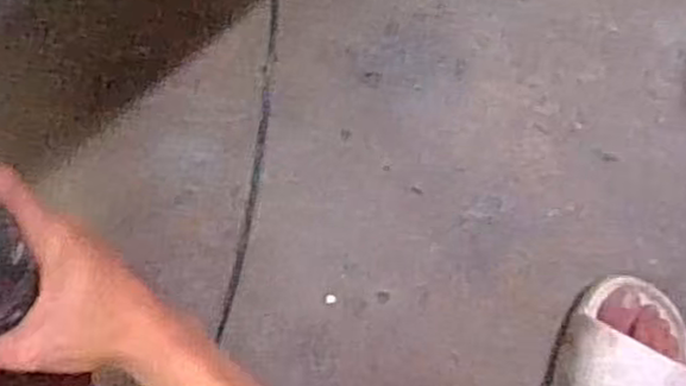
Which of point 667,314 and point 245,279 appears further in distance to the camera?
point 245,279

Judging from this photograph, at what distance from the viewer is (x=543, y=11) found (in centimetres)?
79.8

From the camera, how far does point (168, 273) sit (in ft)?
2.600

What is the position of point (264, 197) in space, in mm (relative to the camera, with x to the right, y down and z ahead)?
(-78, 4, 801)

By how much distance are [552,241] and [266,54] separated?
342 millimetres

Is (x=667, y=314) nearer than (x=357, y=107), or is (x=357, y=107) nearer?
(x=667, y=314)

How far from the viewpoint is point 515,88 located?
0.793 meters

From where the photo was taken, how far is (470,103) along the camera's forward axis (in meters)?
0.798

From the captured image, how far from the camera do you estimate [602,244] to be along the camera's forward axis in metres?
0.749

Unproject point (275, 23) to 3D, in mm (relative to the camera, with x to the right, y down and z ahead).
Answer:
(-70, -176, 816)

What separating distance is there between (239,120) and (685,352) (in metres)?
0.472

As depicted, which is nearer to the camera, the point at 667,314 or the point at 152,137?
the point at 667,314

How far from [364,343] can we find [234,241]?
0.161 m

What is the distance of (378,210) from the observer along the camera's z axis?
793mm

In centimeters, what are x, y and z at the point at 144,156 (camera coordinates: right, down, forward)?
(-19.8, -3.8, 80.6)

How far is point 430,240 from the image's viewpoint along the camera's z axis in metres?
0.782

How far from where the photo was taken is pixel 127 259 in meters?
0.795

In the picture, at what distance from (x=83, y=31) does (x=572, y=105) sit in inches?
18.96

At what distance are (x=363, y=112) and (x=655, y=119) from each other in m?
0.288

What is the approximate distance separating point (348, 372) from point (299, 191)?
0.181 m

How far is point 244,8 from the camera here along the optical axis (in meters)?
0.812
